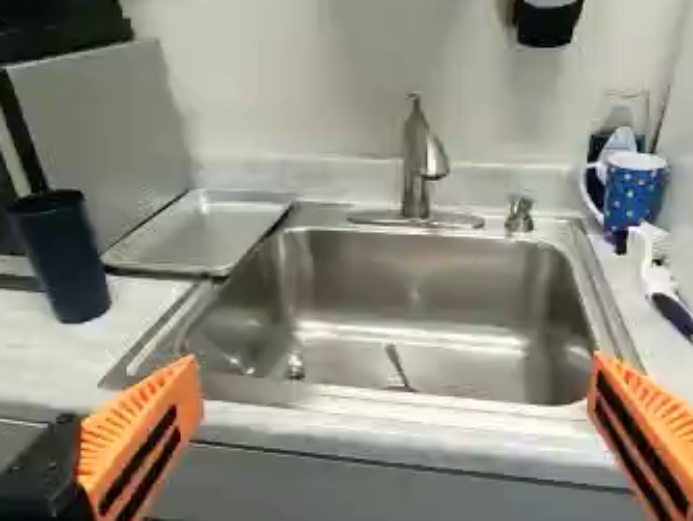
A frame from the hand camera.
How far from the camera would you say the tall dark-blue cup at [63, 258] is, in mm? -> 653
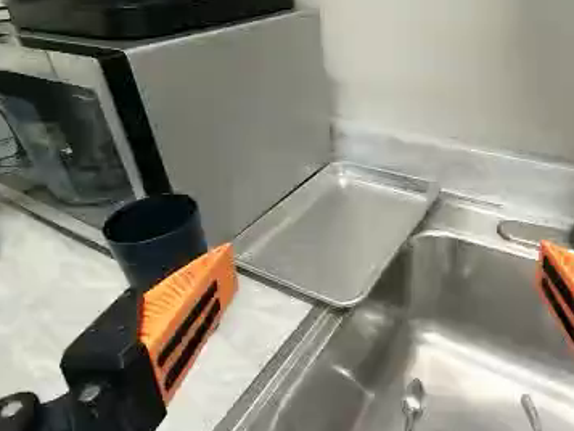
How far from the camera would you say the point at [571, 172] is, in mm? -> 520
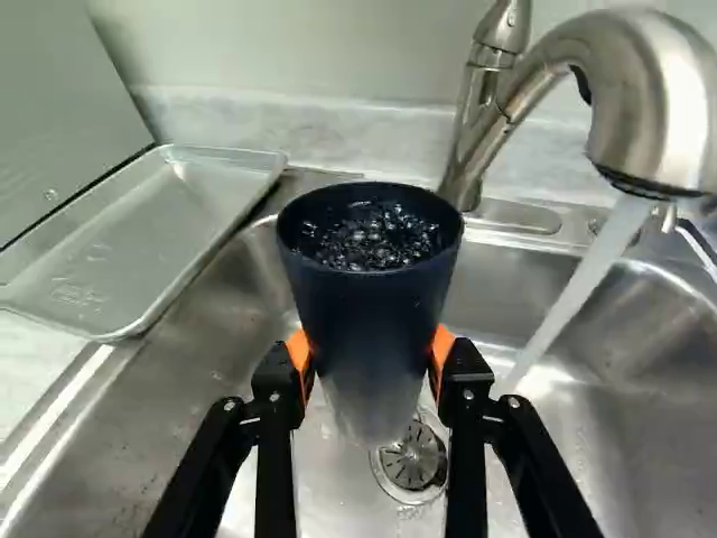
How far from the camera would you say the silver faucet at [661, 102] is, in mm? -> 89
